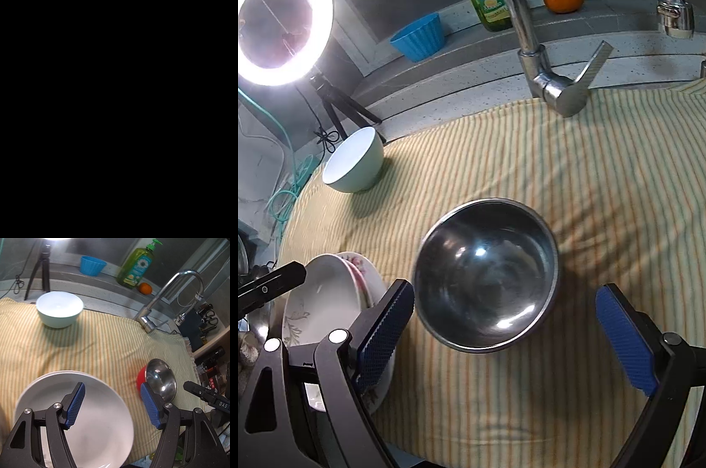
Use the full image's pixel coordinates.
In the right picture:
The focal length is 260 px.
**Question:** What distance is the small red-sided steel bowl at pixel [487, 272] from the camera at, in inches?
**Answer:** around 8.3 in

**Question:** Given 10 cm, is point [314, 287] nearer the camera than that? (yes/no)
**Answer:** no

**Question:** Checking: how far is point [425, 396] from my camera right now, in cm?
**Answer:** around 20.7 cm

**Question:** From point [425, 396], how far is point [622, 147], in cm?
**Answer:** around 31.2 cm

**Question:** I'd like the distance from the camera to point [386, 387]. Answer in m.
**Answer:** around 0.199 m

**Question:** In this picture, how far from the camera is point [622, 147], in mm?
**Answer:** around 217 mm

